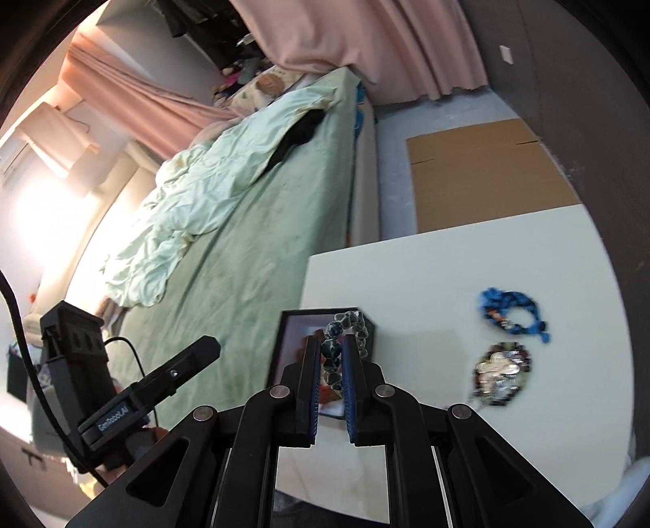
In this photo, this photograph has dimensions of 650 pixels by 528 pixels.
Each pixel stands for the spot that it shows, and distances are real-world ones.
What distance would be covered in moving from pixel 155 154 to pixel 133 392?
8.595 ft

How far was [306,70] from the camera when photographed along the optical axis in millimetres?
1070

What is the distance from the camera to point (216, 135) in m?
1.30

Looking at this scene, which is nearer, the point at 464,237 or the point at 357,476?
the point at 357,476

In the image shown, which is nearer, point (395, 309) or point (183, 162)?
point (395, 309)

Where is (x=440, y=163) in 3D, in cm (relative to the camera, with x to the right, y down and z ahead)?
(50.1, -52.2, 95.9)

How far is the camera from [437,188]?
0.91m

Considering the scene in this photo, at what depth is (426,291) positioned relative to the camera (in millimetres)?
284

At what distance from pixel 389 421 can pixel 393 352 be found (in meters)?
0.21

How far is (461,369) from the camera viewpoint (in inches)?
8.73

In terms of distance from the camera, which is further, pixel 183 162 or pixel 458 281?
pixel 183 162

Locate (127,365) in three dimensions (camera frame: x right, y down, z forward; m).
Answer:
(-0.780, 0.333, 0.695)

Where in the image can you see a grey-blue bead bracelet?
(349, 321)

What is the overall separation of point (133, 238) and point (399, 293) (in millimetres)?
1295

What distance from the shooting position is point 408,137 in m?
1.16

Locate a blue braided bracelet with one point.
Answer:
(514, 315)

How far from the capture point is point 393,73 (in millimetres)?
1066

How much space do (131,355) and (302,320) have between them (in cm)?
84.8

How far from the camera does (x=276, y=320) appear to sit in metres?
0.39
